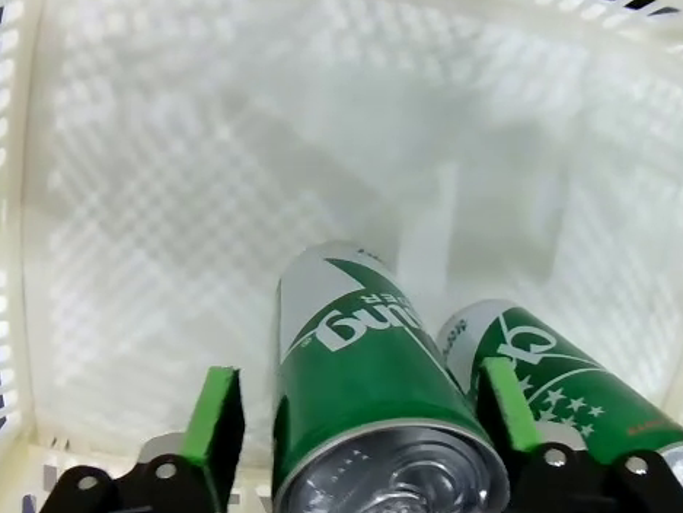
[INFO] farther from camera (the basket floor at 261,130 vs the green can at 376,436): basket floor
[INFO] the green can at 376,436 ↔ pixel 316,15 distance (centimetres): 16.0
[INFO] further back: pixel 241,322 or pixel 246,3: pixel 241,322
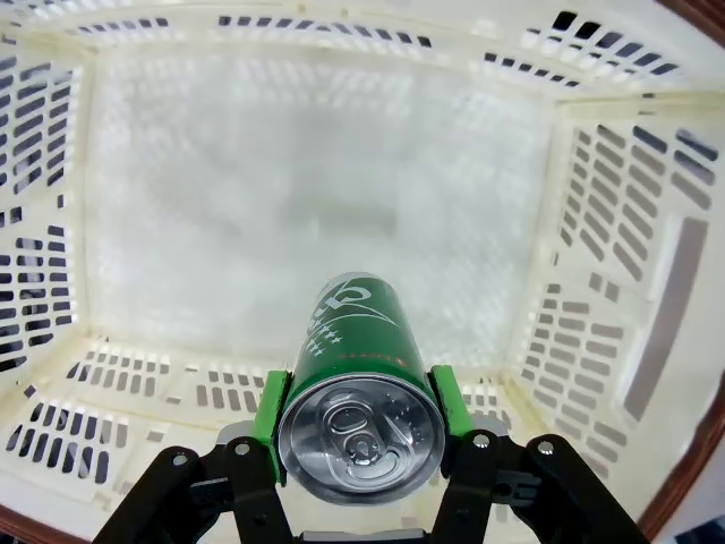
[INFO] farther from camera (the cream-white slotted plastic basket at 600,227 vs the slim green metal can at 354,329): cream-white slotted plastic basket
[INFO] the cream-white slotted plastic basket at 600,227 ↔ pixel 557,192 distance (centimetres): 5.9
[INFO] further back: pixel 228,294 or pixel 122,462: pixel 228,294
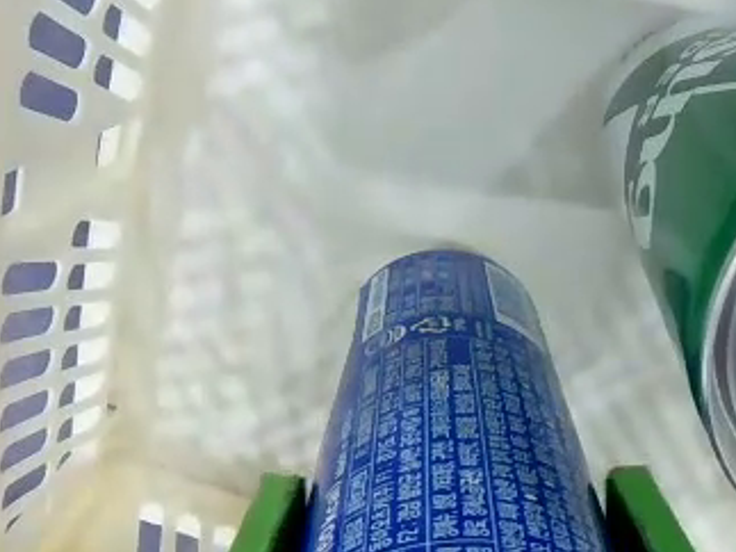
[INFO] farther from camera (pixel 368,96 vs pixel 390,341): pixel 368,96
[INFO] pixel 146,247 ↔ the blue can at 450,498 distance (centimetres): 13.8
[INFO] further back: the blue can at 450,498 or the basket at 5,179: basket
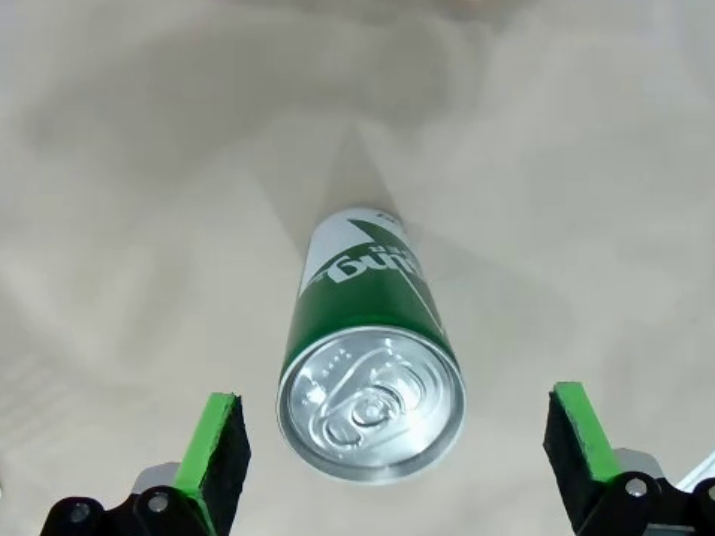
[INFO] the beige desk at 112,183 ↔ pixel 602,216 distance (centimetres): 25.3
